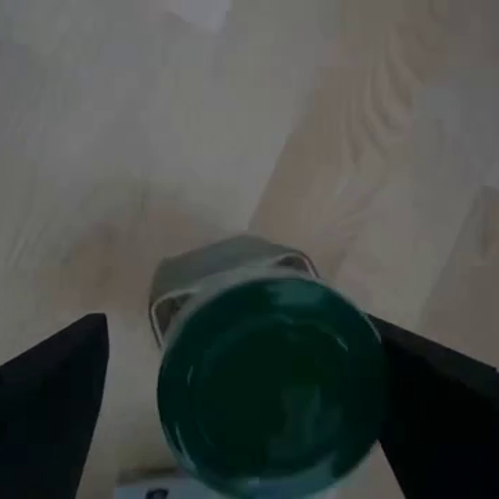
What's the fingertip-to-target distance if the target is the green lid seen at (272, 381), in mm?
29 mm.
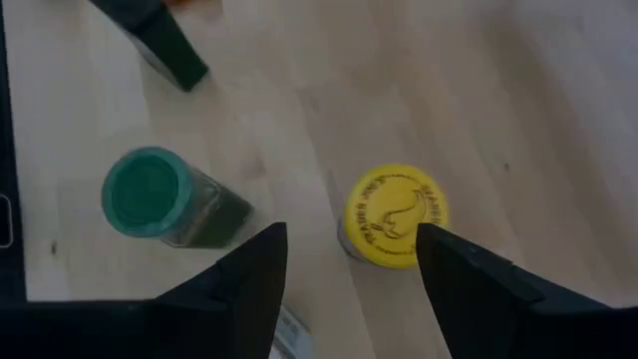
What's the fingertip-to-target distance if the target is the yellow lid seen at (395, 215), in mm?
42 mm.
